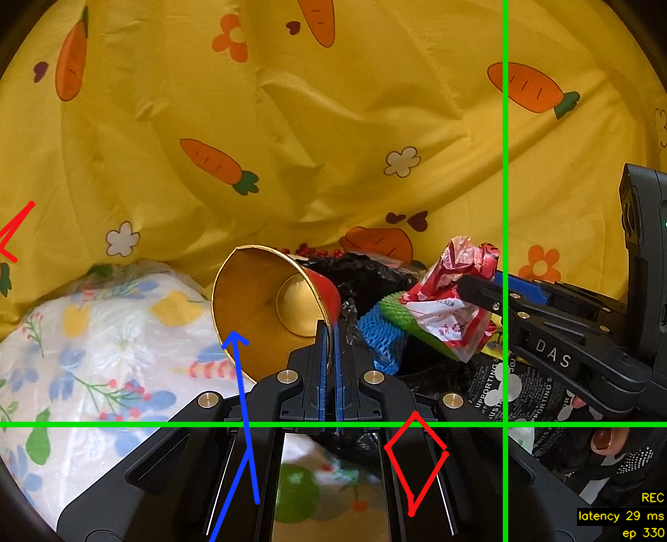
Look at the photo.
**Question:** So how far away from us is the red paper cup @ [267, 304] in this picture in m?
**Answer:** Its depth is about 0.172 metres.

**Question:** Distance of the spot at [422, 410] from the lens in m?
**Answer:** About 0.068 metres.

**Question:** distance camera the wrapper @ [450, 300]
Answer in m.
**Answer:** 0.165 metres or so.

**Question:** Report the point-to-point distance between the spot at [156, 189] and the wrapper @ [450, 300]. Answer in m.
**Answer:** It comes to 0.452 metres.

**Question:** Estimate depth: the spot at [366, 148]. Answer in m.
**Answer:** The spot at [366, 148] sits about 0.369 metres away.

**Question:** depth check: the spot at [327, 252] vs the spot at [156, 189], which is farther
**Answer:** Farther: the spot at [327, 252]

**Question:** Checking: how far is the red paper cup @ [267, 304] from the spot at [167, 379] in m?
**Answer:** approx 0.171 metres

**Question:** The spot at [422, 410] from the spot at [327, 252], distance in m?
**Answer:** Estimated: 0.484 metres.

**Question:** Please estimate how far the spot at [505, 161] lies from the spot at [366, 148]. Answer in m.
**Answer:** roughly 0.228 metres

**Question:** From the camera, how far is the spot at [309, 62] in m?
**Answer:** The depth is 0.304 metres.

